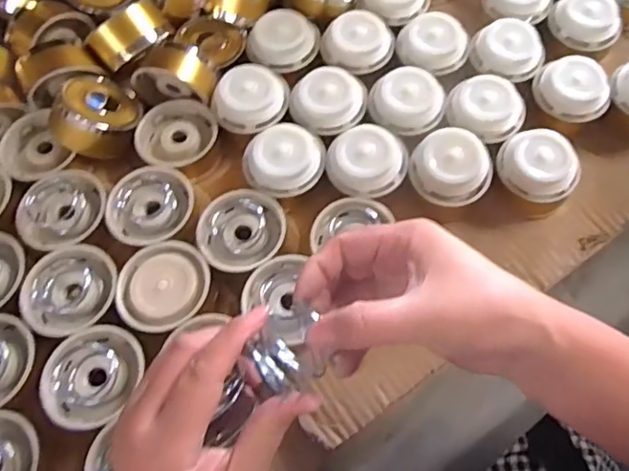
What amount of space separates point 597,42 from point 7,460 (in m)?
0.570

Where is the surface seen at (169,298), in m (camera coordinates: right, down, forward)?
(-0.104, 0.044, 0.436)

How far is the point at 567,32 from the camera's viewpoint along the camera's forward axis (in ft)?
1.586

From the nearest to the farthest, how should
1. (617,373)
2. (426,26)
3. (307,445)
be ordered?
(617,373)
(307,445)
(426,26)

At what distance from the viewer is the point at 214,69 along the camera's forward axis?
1.640ft

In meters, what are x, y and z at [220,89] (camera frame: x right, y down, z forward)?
(-0.077, -0.126, 0.480)

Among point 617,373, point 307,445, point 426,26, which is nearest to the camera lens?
point 617,373

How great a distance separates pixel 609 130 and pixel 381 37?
223mm

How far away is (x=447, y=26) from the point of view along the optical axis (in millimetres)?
477

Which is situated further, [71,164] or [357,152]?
[71,164]

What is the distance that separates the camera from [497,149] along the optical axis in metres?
0.451

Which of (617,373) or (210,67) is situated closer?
(617,373)

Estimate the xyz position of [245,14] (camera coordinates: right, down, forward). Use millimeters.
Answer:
(-63, -209, 521)

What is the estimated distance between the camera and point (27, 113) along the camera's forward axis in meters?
0.510

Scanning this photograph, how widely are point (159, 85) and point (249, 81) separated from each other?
8.4 centimetres

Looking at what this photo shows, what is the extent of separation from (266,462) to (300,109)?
11.02 inches

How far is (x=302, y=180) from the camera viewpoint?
1.479 ft

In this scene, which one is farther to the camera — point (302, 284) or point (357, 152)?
point (357, 152)

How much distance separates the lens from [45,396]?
16.34 inches

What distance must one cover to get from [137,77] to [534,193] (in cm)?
34.9

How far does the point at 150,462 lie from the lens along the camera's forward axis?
0.283 m

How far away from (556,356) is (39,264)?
1.215 ft

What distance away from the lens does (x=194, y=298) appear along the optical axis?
1.424 ft
